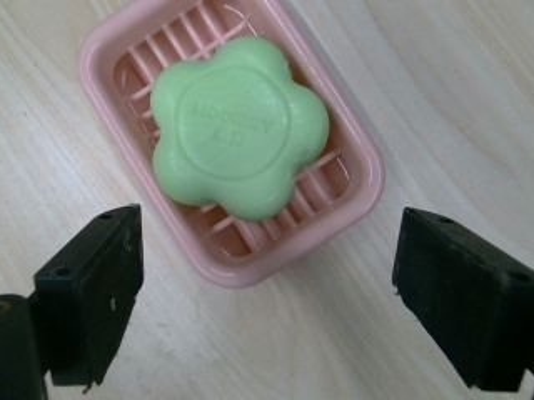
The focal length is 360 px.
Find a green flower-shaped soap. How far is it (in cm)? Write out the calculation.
Position in the image: (242, 120)
Edges: (235, 39), (244, 219)
Span in pixels = sqrt((244 - 235)^2 + (219 - 39)^2) = 180 px
True span ≈ 6.3 cm
Distance from the camera = focal length * true span / span in pixels = 360 * 6.3 / 180 = 12.6 cm
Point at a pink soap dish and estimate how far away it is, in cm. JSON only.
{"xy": [164, 32], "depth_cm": 16.2}
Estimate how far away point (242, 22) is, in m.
0.158
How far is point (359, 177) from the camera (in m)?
0.141
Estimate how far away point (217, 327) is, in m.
0.173
